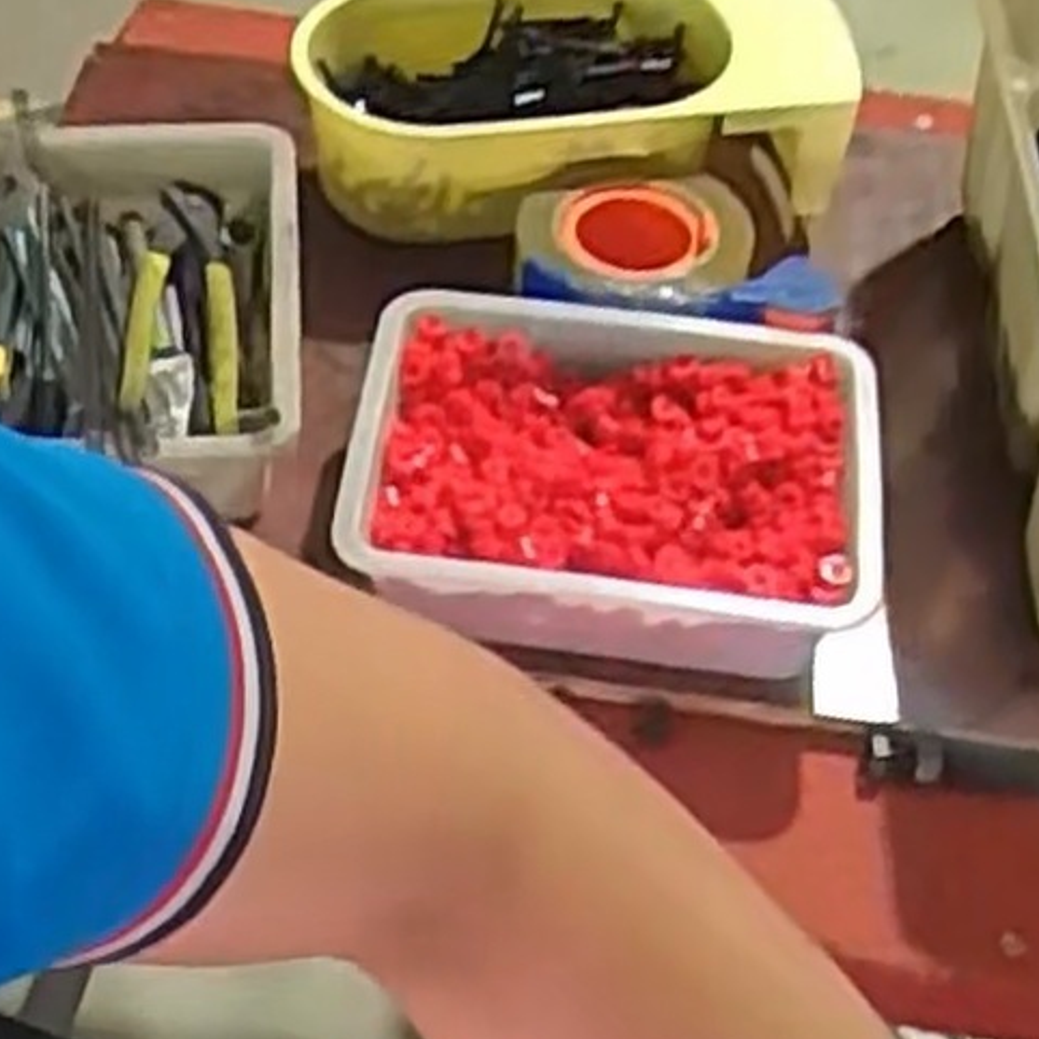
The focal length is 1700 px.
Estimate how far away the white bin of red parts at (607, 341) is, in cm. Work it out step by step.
Opposite edges: (347, 447), (883, 520)
Physical size ≈ 25.4 cm
Size in the image = √((883 - 347)² + (520 - 447)²) = 541 px
Depth = focal length · physical size / size in the image = 1700 · 25.4 / 541 = 79.8 cm
